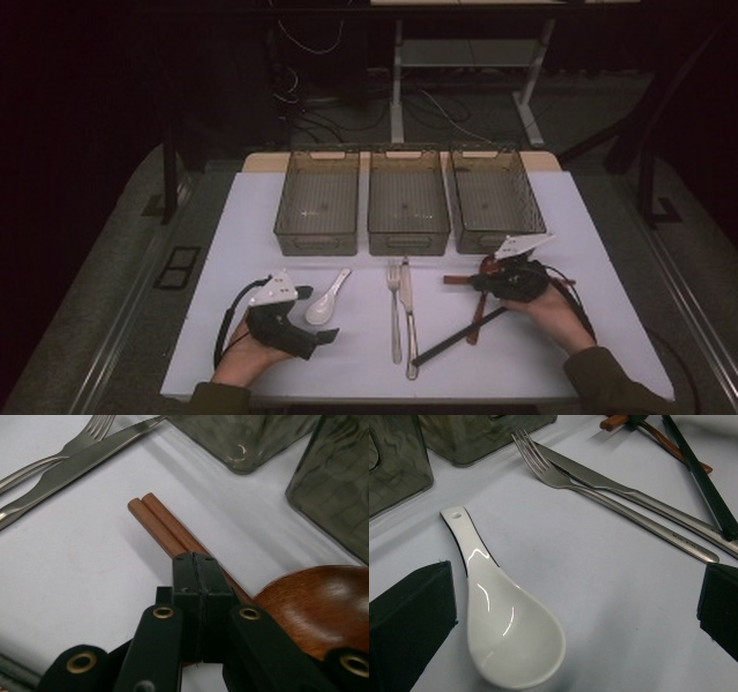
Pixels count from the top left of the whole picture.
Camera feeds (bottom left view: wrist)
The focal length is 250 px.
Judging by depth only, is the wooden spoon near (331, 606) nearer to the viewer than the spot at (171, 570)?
Yes
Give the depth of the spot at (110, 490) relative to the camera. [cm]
It's about 16.1 cm away.
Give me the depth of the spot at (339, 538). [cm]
Estimated at 12.9 cm.
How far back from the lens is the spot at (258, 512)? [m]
It's about 0.146 m away.
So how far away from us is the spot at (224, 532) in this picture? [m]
0.141 m from the camera.
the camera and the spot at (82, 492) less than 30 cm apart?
Yes
